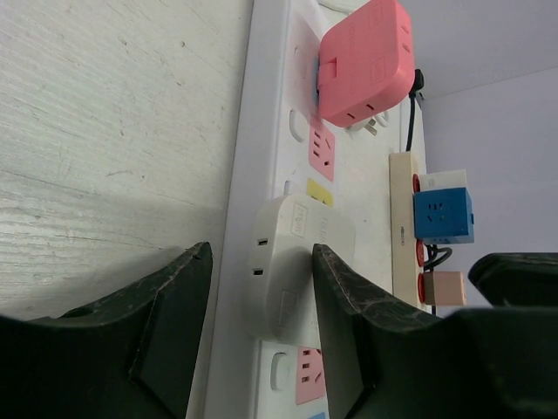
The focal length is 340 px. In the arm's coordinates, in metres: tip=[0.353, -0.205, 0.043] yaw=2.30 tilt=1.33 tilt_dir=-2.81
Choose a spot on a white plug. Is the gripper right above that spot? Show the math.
White plug: at (280, 313)
Spot straight below the gripper: (260, 251)
Error right in the image ≈ 0.004 m
Error up in the image ≈ -0.026 m
Image right, in the arm's axes = (cos(yaw), sin(yaw)) = (cos(2.30), sin(2.30)) = (-0.666, 0.746)
Image up, in the arm's axes = (-sin(yaw), cos(yaw)) = (-0.746, -0.666)
Move = error right × image right + error up × image up = 0.004 × (-0.666, 0.746) + (-0.026) × (-0.746, -0.666) = (0.017, 0.020) m
New position = tip + move = (0.353, -0.205) + (0.017, 0.020) = (0.370, -0.185) m
Length of the move = √(0.017² + 0.020²) = 0.026 m
Lined up (within 0.02 m)? 0.026 ≥ 0.02, so no
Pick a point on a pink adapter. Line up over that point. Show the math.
Pink adapter: at (367, 58)
Spot straight below the gripper: (260, 251)
Error right in the image ≈ 0.039 m
Error up in the image ≈ 0.105 m
Image right, in the arm's axes = (cos(yaw), sin(yaw)) = (cos(2.30), sin(2.30)) = (-0.666, 0.746)
Image up, in the arm's axes = (-sin(yaw), cos(yaw)) = (-0.746, -0.666)
Move = error right × image right + error up × image up = 0.039 × (-0.666, 0.746) + 0.105 × (-0.746, -0.666) = (-0.104, -0.041) m
New position = tip + move = (0.353, -0.205) + (-0.104, -0.041) = (0.249, -0.246) m
Length of the move = √((-0.104)² + (-0.041)²) = 0.112 m
Lined up before moving (within 0.02 m)? 0.112 ≥ 0.02, so no
